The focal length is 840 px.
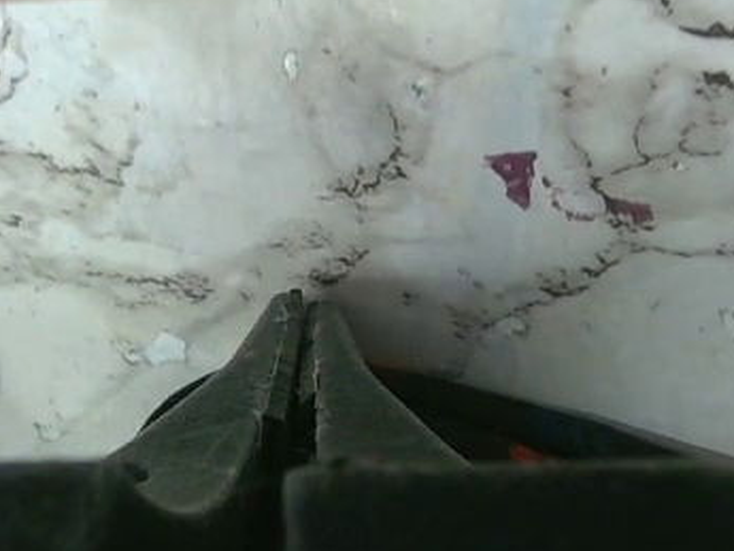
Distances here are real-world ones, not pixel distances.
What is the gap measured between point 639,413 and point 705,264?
1.14 inches

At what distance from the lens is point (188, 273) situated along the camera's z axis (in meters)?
0.161

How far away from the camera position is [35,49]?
149 mm

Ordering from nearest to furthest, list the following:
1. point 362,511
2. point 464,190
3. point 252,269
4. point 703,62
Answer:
point 362,511, point 703,62, point 464,190, point 252,269

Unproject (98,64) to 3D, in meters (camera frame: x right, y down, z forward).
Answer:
(-0.048, -0.038, 0.145)

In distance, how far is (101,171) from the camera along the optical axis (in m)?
0.157

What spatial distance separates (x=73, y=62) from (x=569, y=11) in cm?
8.9

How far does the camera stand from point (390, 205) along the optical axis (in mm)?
135

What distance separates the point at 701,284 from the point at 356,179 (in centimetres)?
5.4

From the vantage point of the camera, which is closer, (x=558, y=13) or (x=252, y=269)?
(x=558, y=13)

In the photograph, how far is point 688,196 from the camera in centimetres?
11.5

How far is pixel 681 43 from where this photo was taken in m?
0.105

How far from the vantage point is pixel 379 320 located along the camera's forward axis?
5.81 inches

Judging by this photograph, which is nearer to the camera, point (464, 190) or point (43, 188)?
point (464, 190)

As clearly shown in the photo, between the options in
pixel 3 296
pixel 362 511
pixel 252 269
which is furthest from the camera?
pixel 3 296

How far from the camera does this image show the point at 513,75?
0.116m

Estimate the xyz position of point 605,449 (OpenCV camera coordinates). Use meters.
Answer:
(0.038, 0.028, 0.137)

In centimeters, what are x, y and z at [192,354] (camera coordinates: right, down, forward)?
(-3.6, 1.6, 17.1)

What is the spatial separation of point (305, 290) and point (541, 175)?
0.050 m

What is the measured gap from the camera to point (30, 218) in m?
0.172
